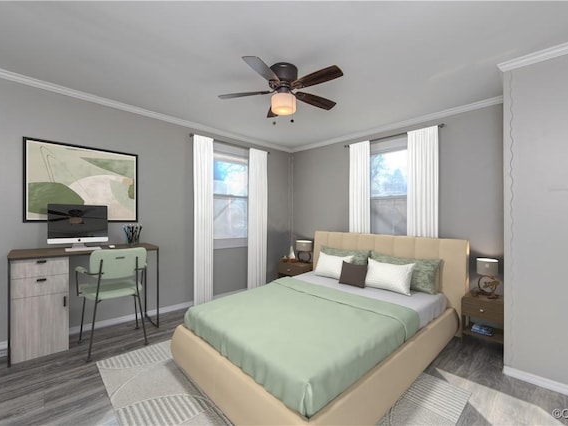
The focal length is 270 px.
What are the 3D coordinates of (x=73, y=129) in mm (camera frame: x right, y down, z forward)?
(-2378, -948, 3139)

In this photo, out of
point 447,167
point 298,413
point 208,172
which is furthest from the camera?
point 208,172

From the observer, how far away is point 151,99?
10.7 feet

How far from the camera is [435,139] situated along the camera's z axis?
134 inches

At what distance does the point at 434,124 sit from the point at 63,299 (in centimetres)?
472

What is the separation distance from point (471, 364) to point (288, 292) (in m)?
1.87

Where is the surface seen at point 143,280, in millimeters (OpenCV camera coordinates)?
(-1817, 876, 3559)

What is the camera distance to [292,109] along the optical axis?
229 cm

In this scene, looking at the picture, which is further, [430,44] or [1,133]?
[1,133]

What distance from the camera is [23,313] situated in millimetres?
2553

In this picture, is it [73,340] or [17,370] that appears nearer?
[17,370]

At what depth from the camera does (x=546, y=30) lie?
74.7 inches

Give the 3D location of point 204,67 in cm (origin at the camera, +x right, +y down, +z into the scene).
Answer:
(-73, -134, 250)

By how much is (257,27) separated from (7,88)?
106 inches

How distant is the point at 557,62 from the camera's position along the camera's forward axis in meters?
2.10

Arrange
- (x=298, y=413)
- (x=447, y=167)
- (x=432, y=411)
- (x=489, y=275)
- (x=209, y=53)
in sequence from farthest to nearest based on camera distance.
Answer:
1. (x=447, y=167)
2. (x=489, y=275)
3. (x=209, y=53)
4. (x=432, y=411)
5. (x=298, y=413)

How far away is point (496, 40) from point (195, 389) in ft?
12.0

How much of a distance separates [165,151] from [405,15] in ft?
10.7

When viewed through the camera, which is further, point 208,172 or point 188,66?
point 208,172

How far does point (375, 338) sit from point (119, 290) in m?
2.56

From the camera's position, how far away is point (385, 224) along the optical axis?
3.98 m

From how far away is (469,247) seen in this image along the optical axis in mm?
3172

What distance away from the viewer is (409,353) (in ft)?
6.77
